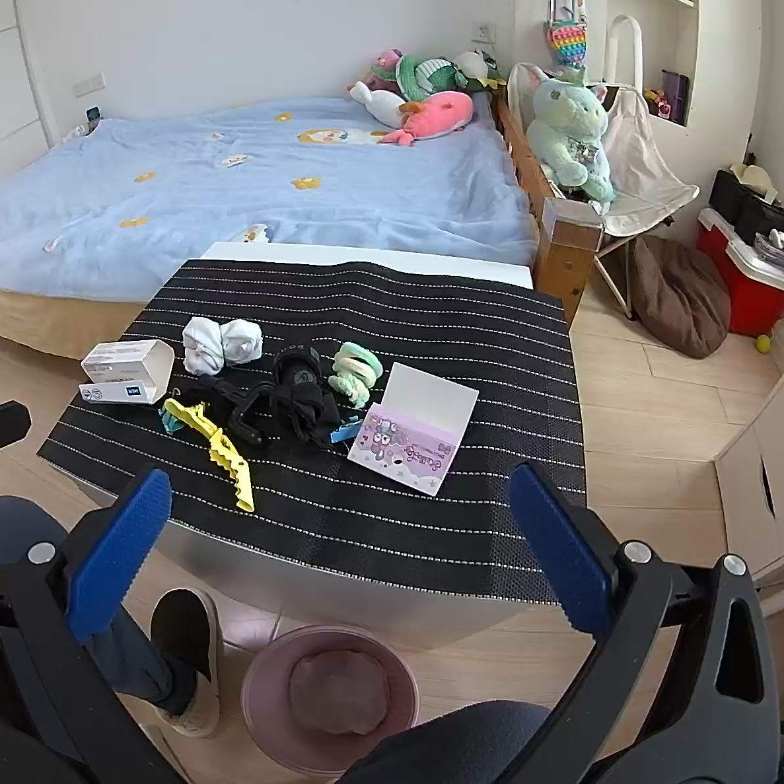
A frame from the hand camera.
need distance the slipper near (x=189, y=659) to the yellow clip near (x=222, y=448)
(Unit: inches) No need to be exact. 19 inches
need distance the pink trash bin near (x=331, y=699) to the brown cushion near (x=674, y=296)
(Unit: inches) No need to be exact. 53 inches
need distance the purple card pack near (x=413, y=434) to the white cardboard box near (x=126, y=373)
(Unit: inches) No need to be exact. 9 inches
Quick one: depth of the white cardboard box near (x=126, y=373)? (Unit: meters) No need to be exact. 0.30 meters
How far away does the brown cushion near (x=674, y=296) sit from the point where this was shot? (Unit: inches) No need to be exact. 37 inches
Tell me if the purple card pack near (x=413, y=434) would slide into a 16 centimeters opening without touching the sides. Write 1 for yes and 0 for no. 1
